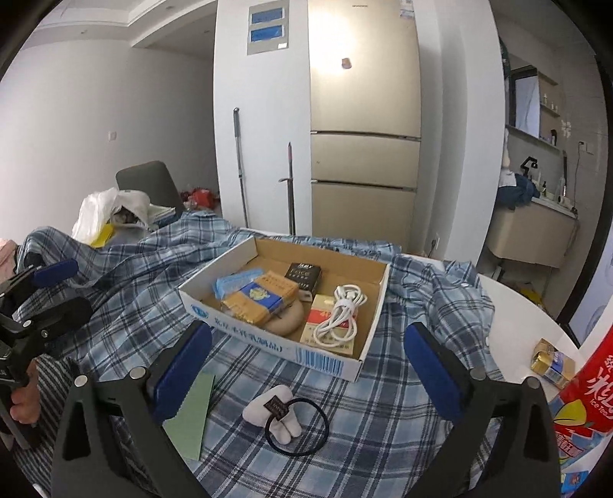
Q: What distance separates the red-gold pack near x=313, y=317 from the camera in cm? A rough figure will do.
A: 26 cm
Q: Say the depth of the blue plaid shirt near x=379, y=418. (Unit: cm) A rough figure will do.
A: 17 cm
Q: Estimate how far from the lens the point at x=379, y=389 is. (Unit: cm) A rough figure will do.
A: 20 cm
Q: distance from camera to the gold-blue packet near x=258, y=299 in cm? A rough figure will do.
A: 27 cm
